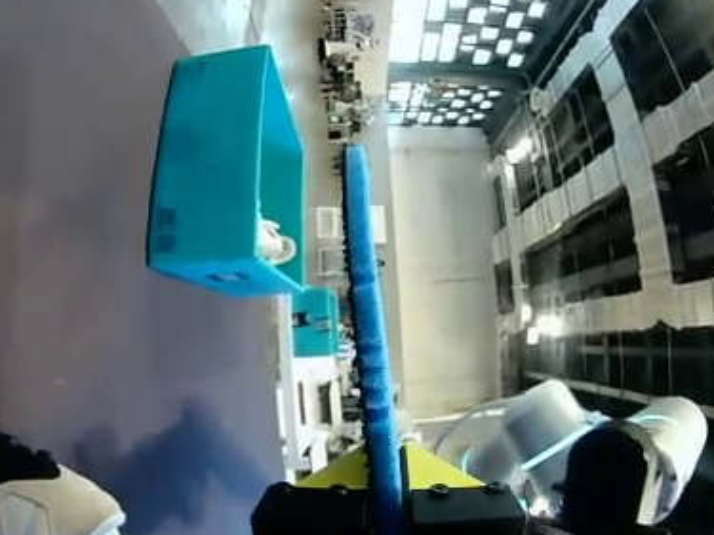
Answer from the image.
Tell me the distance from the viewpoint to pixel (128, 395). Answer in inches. 14.2
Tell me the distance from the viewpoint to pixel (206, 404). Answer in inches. 22.5
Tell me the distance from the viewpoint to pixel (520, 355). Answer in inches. 309.7
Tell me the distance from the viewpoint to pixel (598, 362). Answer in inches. 228.4
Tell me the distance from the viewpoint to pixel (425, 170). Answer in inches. 333.6
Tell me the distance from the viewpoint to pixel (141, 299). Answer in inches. 16.3
